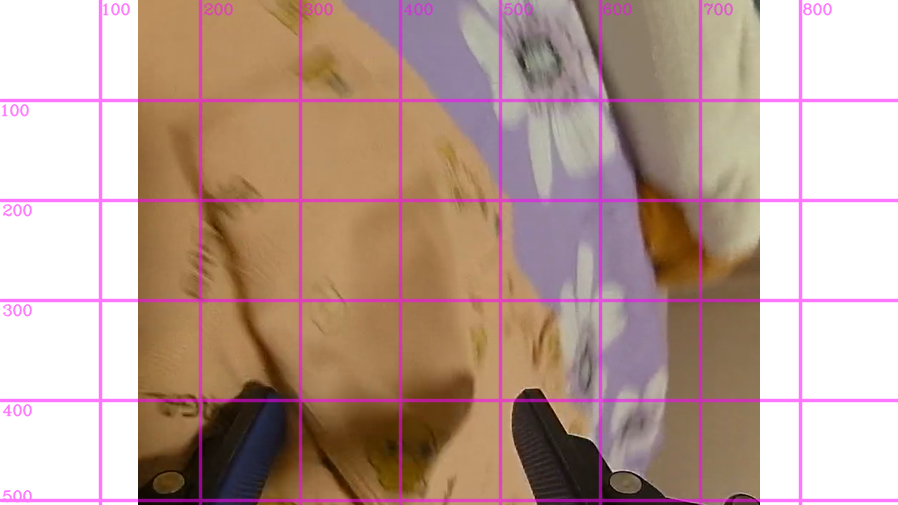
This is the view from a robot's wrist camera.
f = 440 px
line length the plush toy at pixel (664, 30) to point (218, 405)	41 centimetres
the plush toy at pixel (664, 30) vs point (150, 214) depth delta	24 centimetres
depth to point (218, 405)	9 centimetres
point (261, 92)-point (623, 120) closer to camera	point (261, 92)
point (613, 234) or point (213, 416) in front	point (213, 416)
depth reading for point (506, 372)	24 centimetres
